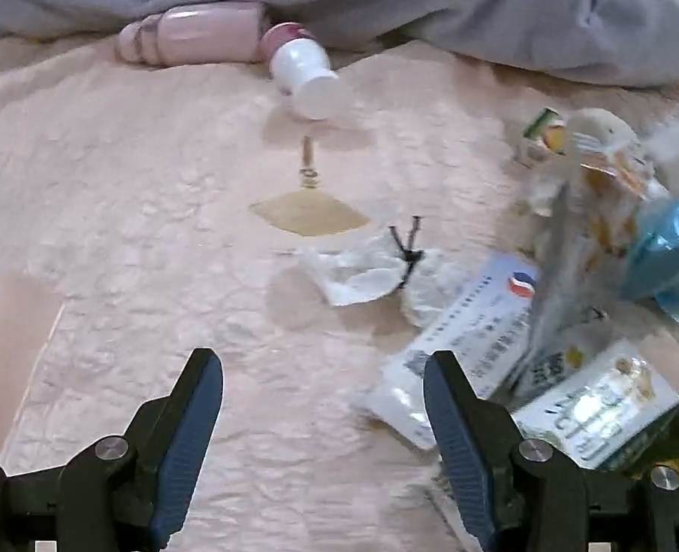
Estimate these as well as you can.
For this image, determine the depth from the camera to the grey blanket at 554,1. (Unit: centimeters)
The camera is 32.1 centimeters from the grey blanket at 554,1.
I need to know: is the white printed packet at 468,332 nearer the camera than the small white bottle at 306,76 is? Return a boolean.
true
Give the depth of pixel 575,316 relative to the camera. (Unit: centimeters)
Maybe 19.6 centimeters.
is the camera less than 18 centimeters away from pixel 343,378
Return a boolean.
false
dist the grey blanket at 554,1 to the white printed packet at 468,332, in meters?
My estimate is 0.310 meters.
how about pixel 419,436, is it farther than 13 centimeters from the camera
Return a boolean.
true
